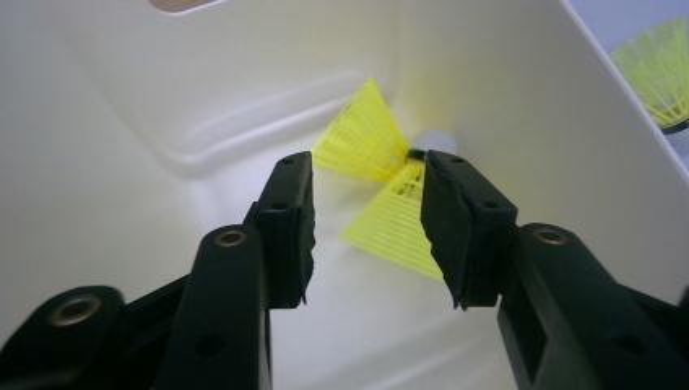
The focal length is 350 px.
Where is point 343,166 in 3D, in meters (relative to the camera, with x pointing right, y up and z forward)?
(-0.001, 0.017, 0.208)

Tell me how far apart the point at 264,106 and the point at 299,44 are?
0.173 ft

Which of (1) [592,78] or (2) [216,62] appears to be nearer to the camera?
(1) [592,78]

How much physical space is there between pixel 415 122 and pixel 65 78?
20.1 centimetres

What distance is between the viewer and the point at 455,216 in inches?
3.49

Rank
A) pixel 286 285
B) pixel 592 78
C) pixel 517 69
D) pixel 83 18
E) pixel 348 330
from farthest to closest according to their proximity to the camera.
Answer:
pixel 348 330 → pixel 83 18 → pixel 517 69 → pixel 592 78 → pixel 286 285

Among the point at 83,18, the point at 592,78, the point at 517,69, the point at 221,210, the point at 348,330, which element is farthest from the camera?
the point at 221,210

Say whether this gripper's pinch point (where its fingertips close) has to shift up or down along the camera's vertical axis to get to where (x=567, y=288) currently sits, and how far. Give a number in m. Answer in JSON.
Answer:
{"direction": "down", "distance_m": 0.021}

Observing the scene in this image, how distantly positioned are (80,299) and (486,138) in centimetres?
16.8

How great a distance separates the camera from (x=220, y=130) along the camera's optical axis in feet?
0.83

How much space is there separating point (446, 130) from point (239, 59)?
136 millimetres

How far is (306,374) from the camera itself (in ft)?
0.69

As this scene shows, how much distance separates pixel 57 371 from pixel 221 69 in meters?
0.21

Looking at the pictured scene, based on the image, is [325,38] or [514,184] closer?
[514,184]

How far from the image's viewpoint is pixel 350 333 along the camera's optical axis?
8.54 inches

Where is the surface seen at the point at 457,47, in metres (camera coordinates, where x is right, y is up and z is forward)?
(0.054, 0.071, 0.169)

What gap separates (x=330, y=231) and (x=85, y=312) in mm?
179

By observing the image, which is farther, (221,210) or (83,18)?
(221,210)

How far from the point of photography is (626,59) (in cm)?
23.8

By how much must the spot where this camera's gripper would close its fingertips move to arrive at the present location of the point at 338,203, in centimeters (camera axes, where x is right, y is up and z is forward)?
(-0.9, -1.0, 13.2)

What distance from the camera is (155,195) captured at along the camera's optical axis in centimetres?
23.3

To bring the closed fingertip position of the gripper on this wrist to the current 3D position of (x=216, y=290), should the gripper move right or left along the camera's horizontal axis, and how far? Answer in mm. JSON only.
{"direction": "left", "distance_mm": 27}

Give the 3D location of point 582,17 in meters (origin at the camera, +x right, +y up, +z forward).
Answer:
(0.197, 0.148, 0.290)

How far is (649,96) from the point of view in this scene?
226 millimetres

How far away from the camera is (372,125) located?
0.20m

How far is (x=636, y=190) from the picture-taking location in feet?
0.35

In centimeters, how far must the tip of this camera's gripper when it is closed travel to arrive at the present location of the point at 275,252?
3.7
